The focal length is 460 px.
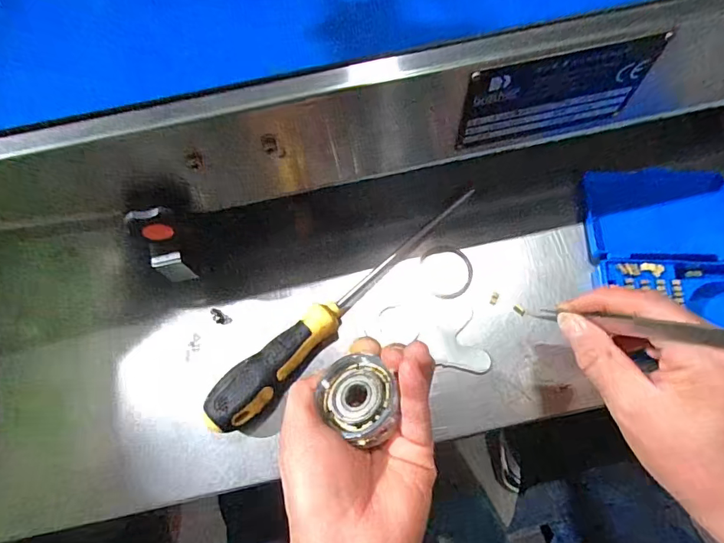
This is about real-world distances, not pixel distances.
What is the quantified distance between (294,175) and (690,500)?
0.328m

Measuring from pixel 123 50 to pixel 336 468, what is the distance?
12.89 inches

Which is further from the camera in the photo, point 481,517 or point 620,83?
point 481,517

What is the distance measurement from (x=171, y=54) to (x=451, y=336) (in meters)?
0.308

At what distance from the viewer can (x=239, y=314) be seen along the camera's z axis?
0.345 metres

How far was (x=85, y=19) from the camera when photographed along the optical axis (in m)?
0.321

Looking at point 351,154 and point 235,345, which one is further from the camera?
point 351,154

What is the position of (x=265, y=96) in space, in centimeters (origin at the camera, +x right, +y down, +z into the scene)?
(-8.2, -14.8, 38.8)

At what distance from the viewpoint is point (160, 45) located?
1.172 feet

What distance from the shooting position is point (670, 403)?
218 mm

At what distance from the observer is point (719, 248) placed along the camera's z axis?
0.327 meters

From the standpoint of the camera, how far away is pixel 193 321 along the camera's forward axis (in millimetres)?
337

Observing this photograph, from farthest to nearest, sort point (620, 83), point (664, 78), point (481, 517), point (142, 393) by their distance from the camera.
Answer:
1. point (481, 517)
2. point (664, 78)
3. point (142, 393)
4. point (620, 83)

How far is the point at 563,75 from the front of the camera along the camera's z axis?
0.256 metres

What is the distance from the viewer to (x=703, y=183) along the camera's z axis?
0.348m

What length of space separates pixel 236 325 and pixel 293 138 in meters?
0.159

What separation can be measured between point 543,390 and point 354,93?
0.281 m

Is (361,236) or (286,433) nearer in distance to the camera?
(286,433)

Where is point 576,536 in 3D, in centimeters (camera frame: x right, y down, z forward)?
(18.5, 22.9, 39.6)

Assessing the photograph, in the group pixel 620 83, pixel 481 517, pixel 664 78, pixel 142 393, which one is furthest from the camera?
pixel 481 517

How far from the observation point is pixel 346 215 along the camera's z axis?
381 millimetres

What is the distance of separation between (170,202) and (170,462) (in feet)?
0.595

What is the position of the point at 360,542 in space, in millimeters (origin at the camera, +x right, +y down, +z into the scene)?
(-1, 122, 207)
